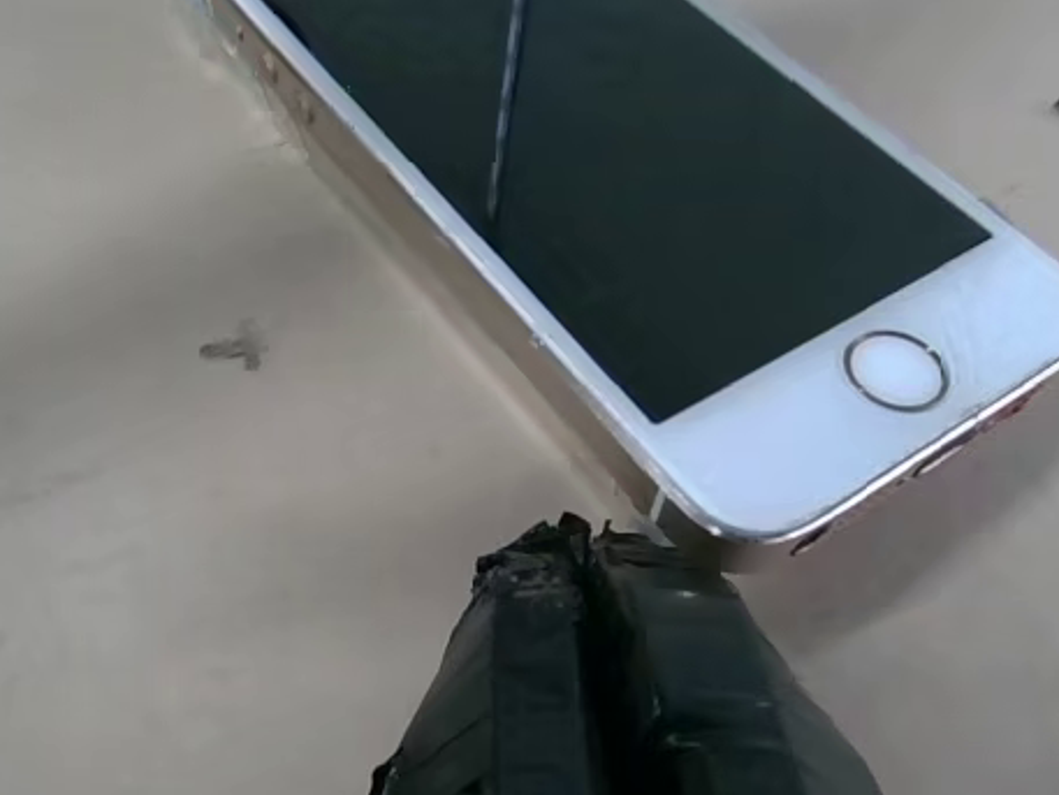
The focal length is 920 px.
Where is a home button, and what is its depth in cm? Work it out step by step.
Position in the image: (900, 369)
Endpoints: (852, 344), (941, 398)
Apparent size = √((941 − 852)² + (398 − 344)²) = 104 px
Actual size ≈ 1.2 cm
Distance from the camera = focal length × actual size / apparent size = 920 × 1.2 / 104 = 10.6 cm
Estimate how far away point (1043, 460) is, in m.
0.112
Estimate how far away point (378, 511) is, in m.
0.112
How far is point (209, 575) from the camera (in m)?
0.111
